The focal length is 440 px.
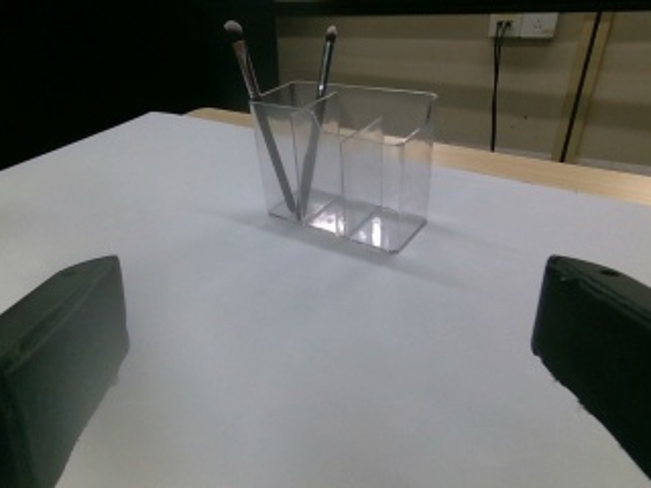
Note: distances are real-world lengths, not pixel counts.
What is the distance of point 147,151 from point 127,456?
1.370 feet

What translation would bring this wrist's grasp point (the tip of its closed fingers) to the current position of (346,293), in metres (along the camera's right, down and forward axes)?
(0.014, 0.027, 0.181)

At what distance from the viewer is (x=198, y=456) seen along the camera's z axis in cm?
20.3

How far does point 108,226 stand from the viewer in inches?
15.23

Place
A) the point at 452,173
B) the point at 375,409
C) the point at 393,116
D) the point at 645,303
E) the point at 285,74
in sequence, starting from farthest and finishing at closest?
the point at 285,74 > the point at 452,173 > the point at 393,116 > the point at 375,409 > the point at 645,303

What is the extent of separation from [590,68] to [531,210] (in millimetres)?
1170

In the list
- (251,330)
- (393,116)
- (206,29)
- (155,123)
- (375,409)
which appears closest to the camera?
(375,409)

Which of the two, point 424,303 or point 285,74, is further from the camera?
point 285,74

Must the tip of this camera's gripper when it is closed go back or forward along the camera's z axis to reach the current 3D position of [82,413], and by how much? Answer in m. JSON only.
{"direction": "back", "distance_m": 0.042}

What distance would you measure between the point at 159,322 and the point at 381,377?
14.5 centimetres

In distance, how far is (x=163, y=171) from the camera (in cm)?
47.8

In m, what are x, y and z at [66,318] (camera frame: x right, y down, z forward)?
(-0.041, 0.012, 0.066)

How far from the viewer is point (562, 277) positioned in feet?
0.287

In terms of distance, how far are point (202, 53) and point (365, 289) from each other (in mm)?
1083

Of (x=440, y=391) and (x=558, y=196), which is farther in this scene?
(x=558, y=196)

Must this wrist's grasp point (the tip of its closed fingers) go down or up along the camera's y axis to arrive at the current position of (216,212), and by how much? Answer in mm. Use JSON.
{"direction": "up", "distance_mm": 35}

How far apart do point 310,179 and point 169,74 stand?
0.927 m

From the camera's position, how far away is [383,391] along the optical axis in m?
0.230

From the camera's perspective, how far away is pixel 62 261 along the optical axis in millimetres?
344

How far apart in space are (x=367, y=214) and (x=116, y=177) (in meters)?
0.307

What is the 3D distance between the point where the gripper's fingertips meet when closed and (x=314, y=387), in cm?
14.0

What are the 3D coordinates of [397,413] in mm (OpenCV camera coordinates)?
(35, 83, 218)

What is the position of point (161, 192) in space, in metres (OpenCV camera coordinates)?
(-0.167, -0.053, 0.437)

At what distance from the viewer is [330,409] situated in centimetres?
22.2

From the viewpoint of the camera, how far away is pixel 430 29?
1.401 m

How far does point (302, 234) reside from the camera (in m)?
0.357

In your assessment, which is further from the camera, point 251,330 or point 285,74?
point 285,74
